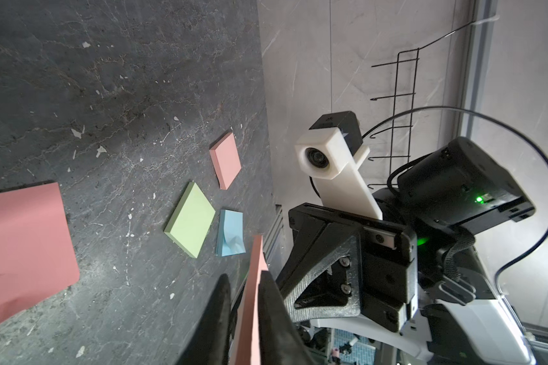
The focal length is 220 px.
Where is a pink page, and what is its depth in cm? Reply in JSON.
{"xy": [5, 255], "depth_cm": 14.6}
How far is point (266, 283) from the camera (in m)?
0.088
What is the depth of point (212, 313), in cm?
7.3
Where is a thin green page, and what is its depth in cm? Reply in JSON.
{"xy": [188, 226], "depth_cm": 30.5}
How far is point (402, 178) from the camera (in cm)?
20.0
